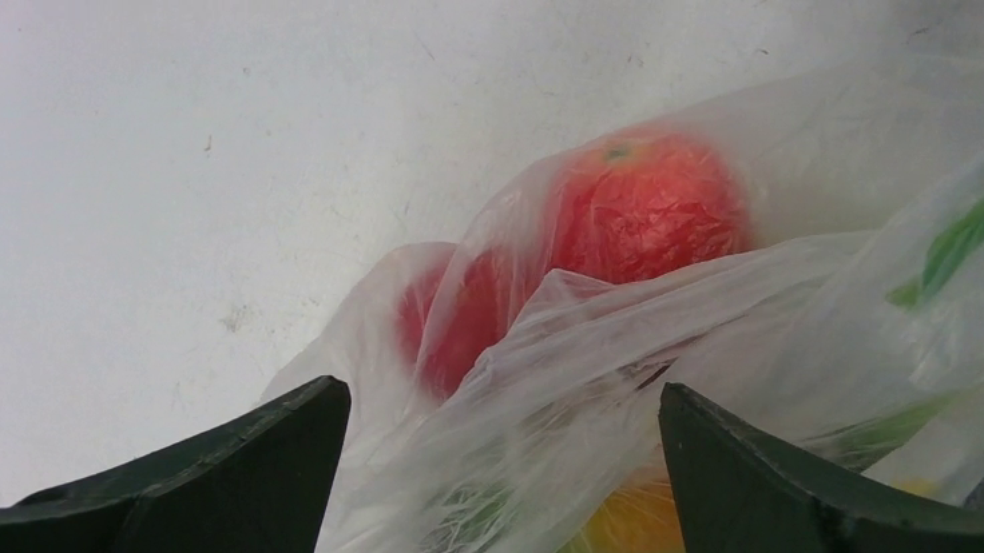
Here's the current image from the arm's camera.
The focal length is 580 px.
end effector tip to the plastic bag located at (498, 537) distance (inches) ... 2.3
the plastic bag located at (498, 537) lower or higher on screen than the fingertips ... lower
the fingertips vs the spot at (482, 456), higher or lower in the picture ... higher
